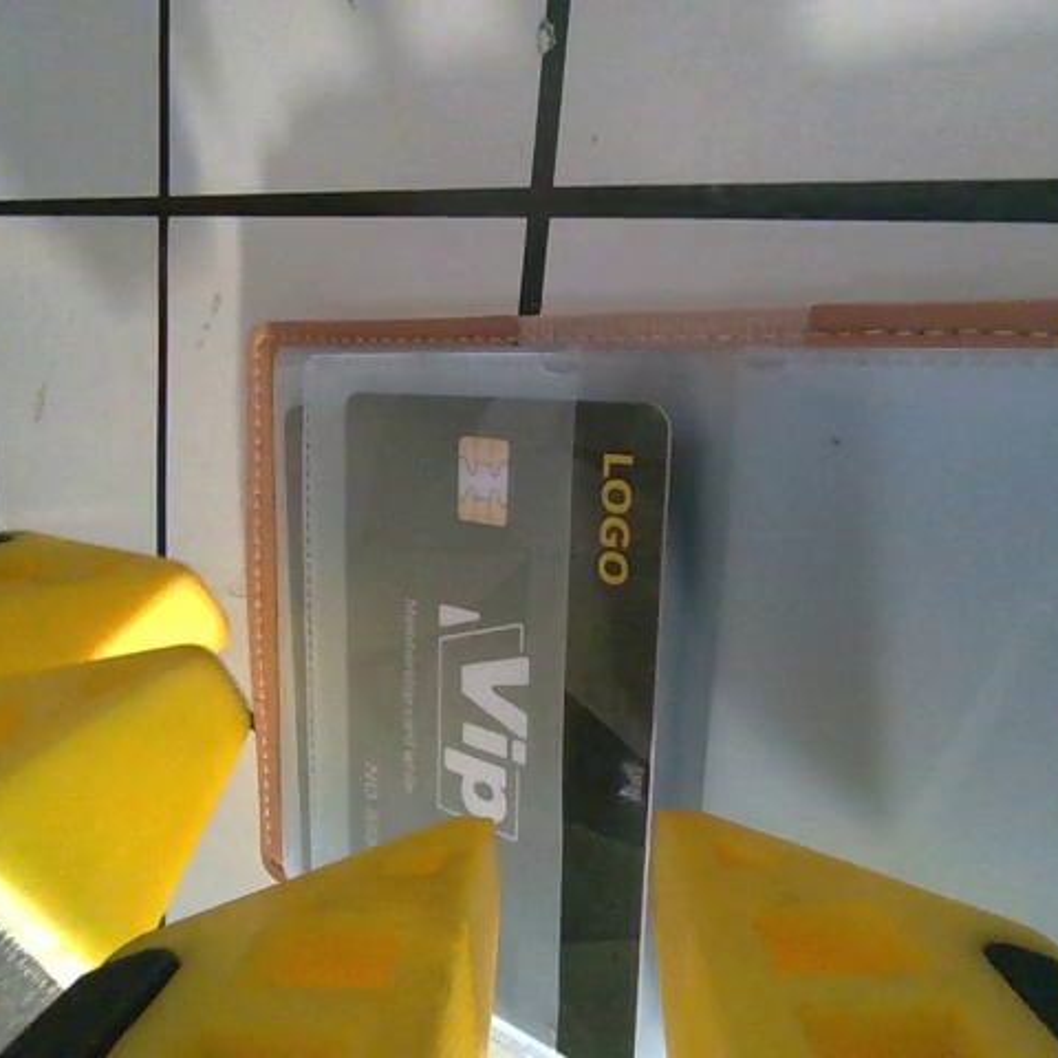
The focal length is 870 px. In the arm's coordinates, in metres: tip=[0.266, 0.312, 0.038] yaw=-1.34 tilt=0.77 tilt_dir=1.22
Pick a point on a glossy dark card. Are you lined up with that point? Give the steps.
Glossy dark card: at (508, 642)
Going straight down, the gripper lands at: (641, 819)
Gap right in the picture ≈ -0.018 m
Gap up in the picture ≈ 0.020 m
Picture right, in the arm's axes = (cos(yaw), sin(yaw)) = (cos(-1.34), sin(-1.34)) = (0.229, -0.973)
Picture up, in the arm's axes = (-sin(yaw), cos(yaw)) = (0.973, 0.229)
Move = gap right × picture right + gap up × picture up = -0.018 × (0.229, -0.973) + 0.020 × (0.973, 0.229) = (0.015, 0.022) m
Target = tip + move = (0.266, 0.312) + (0.015, 0.022) = (0.281, 0.334) m
Length of the move = √(0.015² + 0.022²) = 0.027 m
Lined up (within 0.02 m)? 0.027 ≥ 0.02, so no
